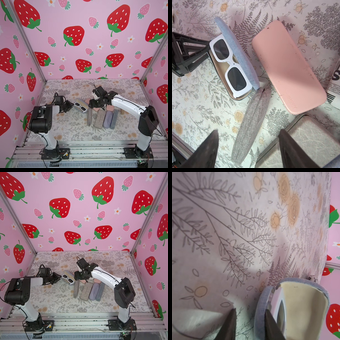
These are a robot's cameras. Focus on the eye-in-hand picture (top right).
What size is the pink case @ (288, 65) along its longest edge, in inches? It's about 6.5 inches long.
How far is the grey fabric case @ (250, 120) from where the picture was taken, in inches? That's 7.6 inches.
